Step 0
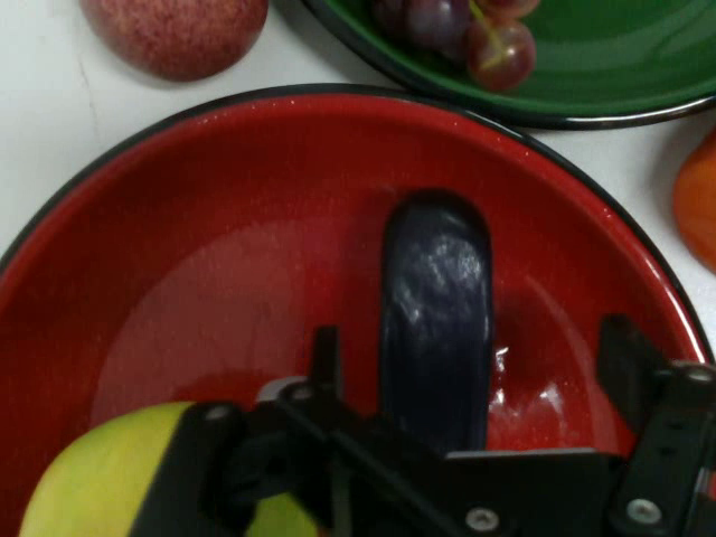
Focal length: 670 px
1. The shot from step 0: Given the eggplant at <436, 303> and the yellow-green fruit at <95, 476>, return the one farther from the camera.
The eggplant
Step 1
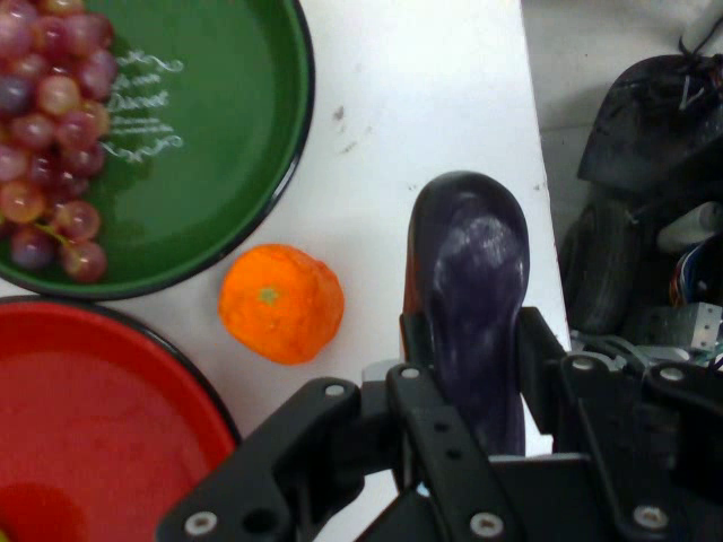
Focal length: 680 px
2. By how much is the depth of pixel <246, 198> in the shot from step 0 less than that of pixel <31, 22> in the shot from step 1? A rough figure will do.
11 centimeters
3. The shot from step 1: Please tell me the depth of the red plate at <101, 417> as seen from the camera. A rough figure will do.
Roughly 37 centimeters
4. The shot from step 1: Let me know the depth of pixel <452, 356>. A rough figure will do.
Roughly 19 centimeters
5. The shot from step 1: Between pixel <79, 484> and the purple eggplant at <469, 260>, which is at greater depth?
Pixel <79, 484>
